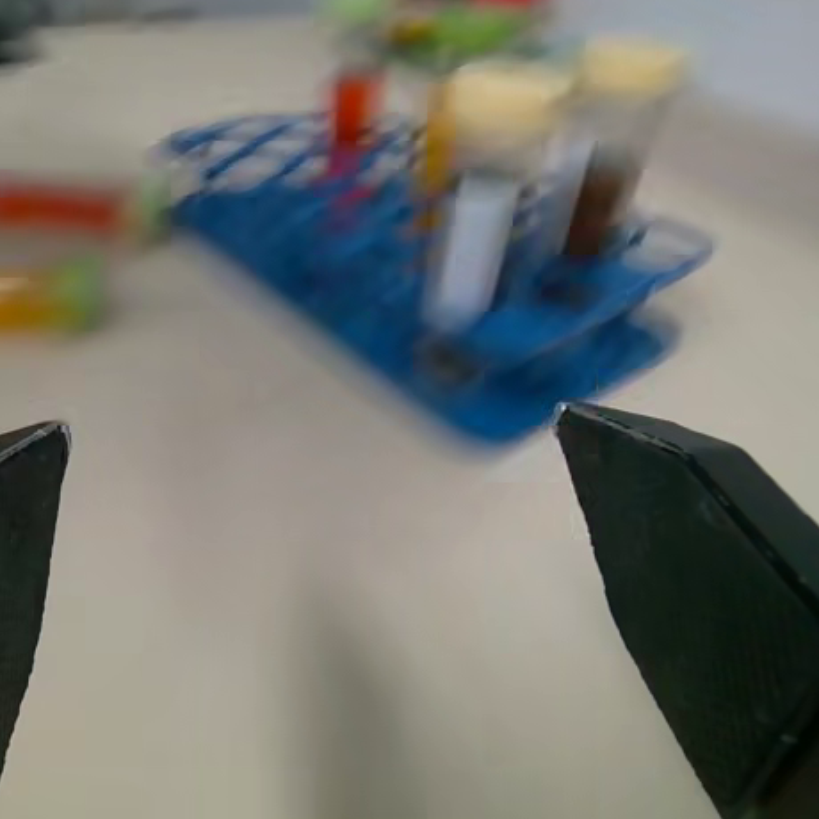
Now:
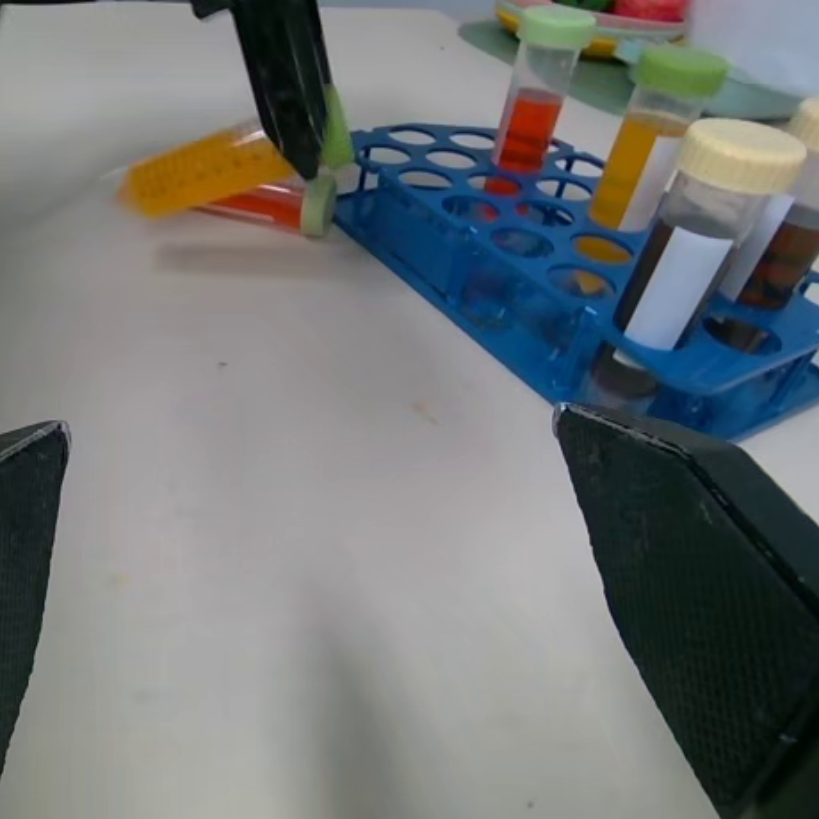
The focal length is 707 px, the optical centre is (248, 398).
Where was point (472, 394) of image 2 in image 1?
[314, 385]
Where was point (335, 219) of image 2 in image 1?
[182, 224]
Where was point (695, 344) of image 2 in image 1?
[518, 303]
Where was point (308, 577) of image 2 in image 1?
[110, 605]
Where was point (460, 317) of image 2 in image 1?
[303, 307]
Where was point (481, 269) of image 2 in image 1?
[313, 254]
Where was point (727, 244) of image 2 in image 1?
[519, 193]
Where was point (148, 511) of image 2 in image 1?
out of view
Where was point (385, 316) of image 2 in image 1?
[228, 315]
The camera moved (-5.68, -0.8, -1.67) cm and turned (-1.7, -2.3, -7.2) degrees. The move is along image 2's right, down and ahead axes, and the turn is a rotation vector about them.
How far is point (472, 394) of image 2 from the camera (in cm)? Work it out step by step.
Same point in image 1: (314, 385)
Lens distortion: small
With the camera's turn undone = (314, 385) rotated by (1.7, 2.3, 7.2) degrees = (345, 374)
Shift in x = 345 - 472 = -127 px
Pixels from centre = 345 - 248 = 97 px
Depth = (focal length · move right - pixels from centre · move ahead) / shift = (707 · (-5.68) - 97 · (-1.67)) / (-127) = (-4015.76 - (-161.99)) / (-127) = -3853.77 / (-127) = 30.3 cm
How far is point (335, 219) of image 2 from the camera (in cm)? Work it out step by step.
Same point in image 1: (182, 224)
Lens distortion: small
With the camera's turn undone = (182, 224) rotated by (1.7, 2.3, 7.2) degrees = (234, 197)
Shift in x = 234 - 335 = -101 px
Pixels from centre = 234 - 248 = -14 px
Depth = (focal length · move right - pixels from centre · move ahead) / shift = (707 · (-5.68) - (-14) · (-1.67)) / (-101) = (-4015.76 - 23.38) / (-101) = -4039.14 / (-101) = 40.0 cm
